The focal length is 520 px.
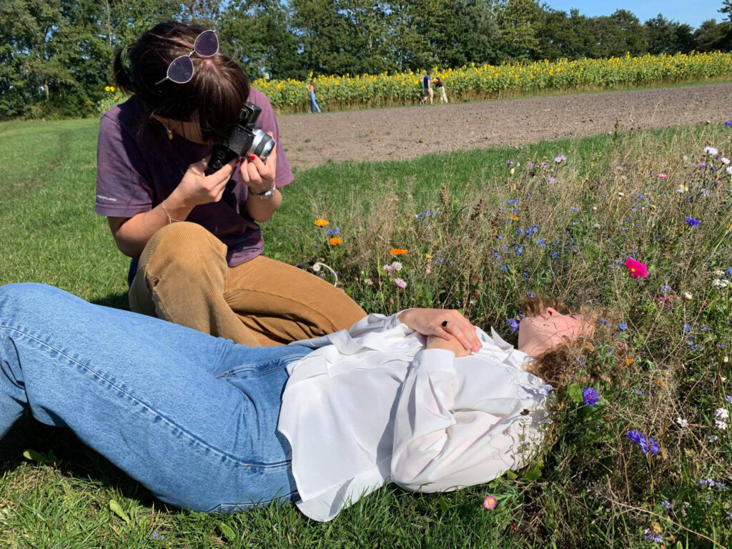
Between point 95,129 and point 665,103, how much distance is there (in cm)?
1709

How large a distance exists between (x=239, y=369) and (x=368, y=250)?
1.54 m

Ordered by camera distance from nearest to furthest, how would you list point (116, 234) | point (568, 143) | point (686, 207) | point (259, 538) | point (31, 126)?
point (259, 538) → point (116, 234) → point (686, 207) → point (568, 143) → point (31, 126)

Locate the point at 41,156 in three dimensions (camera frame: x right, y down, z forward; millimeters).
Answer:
(-6864, -2499, 10891)

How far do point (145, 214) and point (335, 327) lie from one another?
3.32ft

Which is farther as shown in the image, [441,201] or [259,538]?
[441,201]

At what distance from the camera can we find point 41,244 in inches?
185

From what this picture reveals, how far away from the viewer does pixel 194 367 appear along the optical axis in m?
1.68

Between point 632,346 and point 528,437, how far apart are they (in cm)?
86

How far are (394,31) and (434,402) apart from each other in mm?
48559

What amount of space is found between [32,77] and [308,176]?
129 ft

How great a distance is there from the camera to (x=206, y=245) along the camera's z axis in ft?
7.16

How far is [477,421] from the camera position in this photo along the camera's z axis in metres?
1.62

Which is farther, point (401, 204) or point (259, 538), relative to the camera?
point (401, 204)

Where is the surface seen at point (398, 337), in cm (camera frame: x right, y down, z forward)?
(12, 24, 196)

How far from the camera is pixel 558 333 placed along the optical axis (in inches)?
79.2

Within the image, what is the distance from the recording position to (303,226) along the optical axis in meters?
4.69

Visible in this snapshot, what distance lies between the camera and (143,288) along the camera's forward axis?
2.27 m

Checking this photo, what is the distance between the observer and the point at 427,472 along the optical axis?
154 centimetres

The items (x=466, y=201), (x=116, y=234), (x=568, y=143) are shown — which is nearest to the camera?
(x=116, y=234)

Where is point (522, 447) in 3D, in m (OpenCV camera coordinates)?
(0.48, 0.54, 1.60)

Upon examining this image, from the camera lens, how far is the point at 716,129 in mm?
5281
